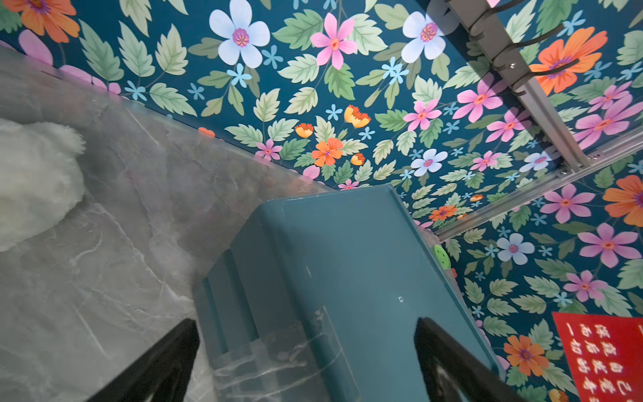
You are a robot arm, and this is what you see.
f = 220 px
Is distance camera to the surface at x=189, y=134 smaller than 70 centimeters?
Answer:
Yep
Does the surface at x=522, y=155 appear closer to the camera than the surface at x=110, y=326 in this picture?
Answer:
Nope
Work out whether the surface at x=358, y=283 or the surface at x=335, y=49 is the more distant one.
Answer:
The surface at x=335, y=49
